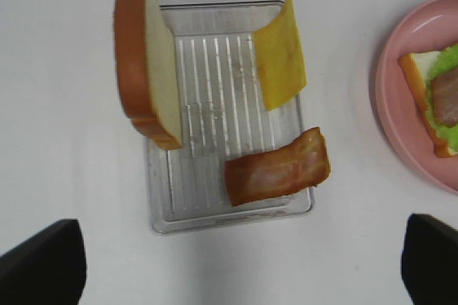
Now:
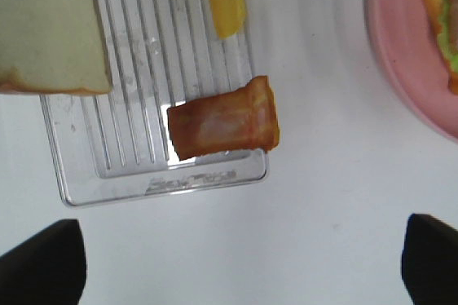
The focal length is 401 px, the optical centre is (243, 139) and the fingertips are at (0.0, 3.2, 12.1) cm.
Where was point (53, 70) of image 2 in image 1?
[166, 117]
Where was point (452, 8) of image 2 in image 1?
[434, 93]
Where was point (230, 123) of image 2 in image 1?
[274, 175]
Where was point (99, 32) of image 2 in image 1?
[178, 102]
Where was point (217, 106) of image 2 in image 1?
[264, 161]
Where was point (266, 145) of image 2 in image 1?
[315, 181]
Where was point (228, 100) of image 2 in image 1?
[273, 156]
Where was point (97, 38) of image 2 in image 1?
[178, 106]
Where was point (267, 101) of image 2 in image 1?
[319, 144]
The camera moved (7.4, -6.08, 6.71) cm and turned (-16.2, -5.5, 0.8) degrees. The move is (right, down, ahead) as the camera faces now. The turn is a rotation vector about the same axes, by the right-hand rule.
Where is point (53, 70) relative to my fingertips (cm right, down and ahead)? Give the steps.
In image 1: (166, 117)
Lens distortion: small
With the camera's turn undone = (166, 117) rotated by (16.2, 5.5, -0.8) degrees = (201, 0)
Parallax in x = 201 − 53 = 148 px
Pixels from centre = 201 − 243 = -42 px
Depth = (focal length × move right − pixels from centre × move ahead) ÷ parallax = (401 × 7.4 − (-42) × 6.71) ÷ 148 = (2967.4 − (-281.82)) ÷ 148 = 3249.22 ÷ 148 = 22.0 cm
Right of the camera ≈ -10.3 cm
Down from the camera ≈ -3.7 cm
From the fingertips = (right, down, depth) − fingertips = (-10.3, -3.7, 22.0) − (0.0, 3.2, 12.1) = (-10.3, -6.9, 9.9) cm
Would closing now pinch that exact spot? no
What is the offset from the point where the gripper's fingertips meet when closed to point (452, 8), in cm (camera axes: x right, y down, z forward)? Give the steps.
In image 1: (434, 93)
Lens distortion: small
With the camera's turn undone = (434, 93) rotated by (16.2, 5.5, -0.8) degrees = (500, -39)
Parallax in x = 500 − 452 = 48 px
Pixels from centre = 500 − 243 = 257 px
Depth = (focal length × move right − pixels from centre × move ahead) ÷ parallax = (401 × 7.4 − 257 × 6.71) ÷ 48 = (2967.4 − 1724.47) ÷ 48 = 1242.93 ÷ 48 = 25.9 cm
Right of the camera ≈ 13.3 cm
Down from the camera ≈ -8.4 cm
From the fingertips = (right, down, depth) − fingertips = (13.3, -8.4, 25.9) − (0.0, 3.2, 12.1) = (13.3, -11.6, 13.8) cm
Would closing now pinch that exact spot? no
